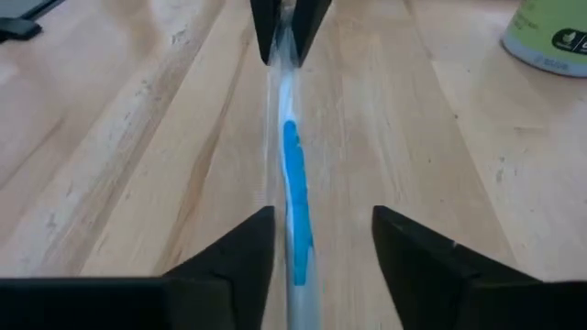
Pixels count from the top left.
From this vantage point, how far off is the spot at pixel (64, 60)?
26.7 centimetres
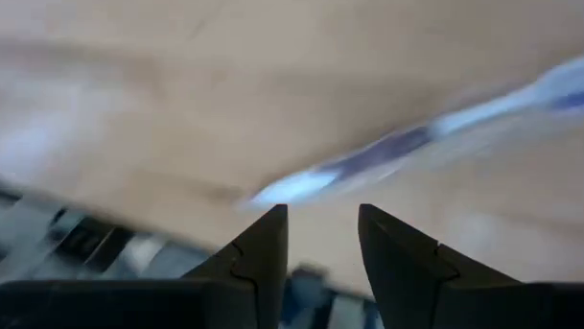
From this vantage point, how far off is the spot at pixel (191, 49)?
16.0 centimetres
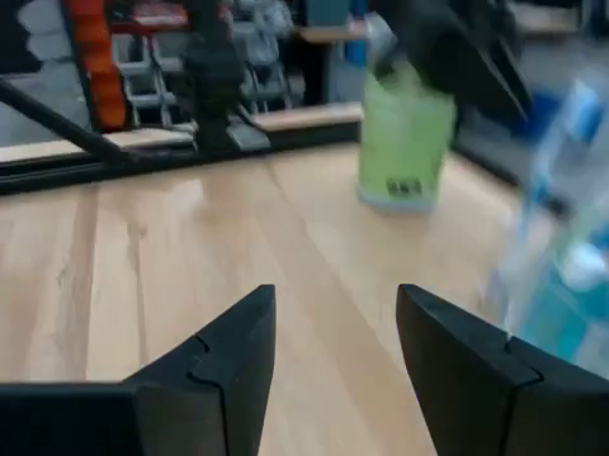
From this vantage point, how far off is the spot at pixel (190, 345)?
7.0 centimetres
